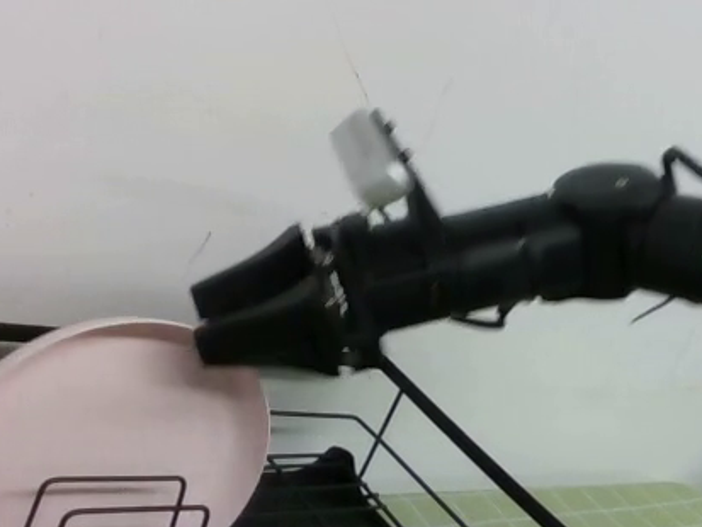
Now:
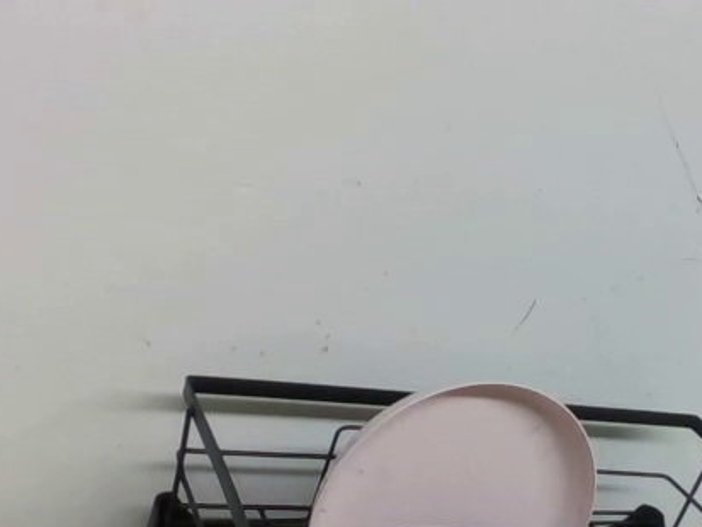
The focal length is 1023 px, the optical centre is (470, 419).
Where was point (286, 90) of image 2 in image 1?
out of view
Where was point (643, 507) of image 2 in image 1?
[333, 449]
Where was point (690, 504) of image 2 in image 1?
[379, 444]
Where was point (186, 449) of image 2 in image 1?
out of view
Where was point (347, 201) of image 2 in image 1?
out of view
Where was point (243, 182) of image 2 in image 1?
out of view
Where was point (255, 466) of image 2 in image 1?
out of view
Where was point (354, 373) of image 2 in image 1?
out of view
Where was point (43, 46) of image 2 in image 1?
out of view
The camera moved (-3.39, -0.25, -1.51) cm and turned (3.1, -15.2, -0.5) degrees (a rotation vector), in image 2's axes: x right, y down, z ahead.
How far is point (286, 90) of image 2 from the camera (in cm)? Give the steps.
Match in image 1: out of view, so can't triangulate
Depth: about 60.0 cm
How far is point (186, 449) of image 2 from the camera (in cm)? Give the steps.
Match in image 1: out of view, so can't triangulate
Depth: about 68.2 cm
